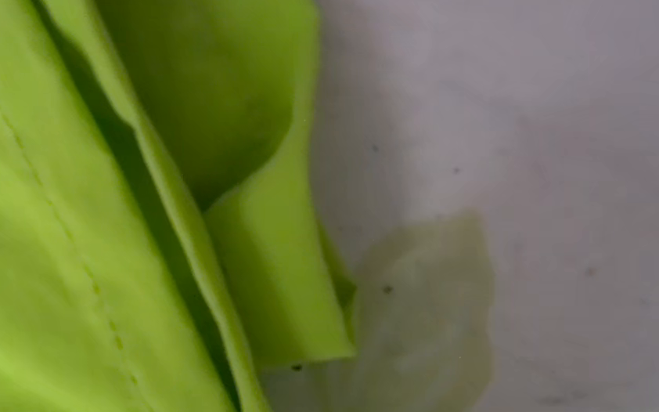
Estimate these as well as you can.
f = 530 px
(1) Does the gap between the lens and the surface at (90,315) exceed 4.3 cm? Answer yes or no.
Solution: yes
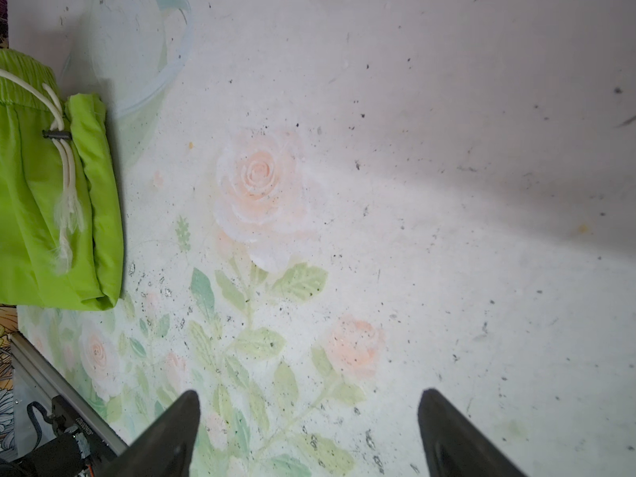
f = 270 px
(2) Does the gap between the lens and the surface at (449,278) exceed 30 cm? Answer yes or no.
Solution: no
